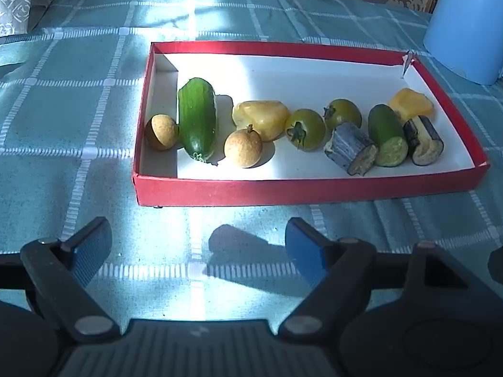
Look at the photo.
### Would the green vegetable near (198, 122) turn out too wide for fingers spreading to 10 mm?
yes

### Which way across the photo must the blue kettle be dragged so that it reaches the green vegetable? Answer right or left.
left

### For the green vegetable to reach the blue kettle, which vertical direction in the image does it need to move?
up

